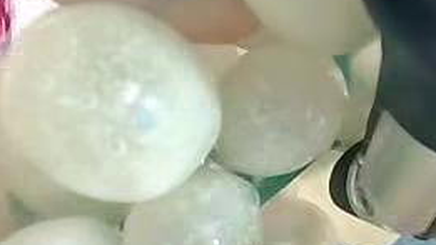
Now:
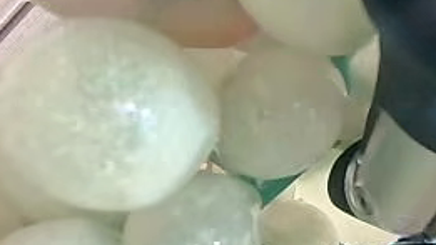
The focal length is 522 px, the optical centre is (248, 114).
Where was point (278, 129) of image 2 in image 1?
moved
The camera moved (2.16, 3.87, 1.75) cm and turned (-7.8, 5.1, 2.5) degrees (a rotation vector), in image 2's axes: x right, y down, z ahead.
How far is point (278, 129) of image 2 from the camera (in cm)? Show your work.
In image 1: it moved, so can't triangulate
Estimated depth ≈ 8.6 cm
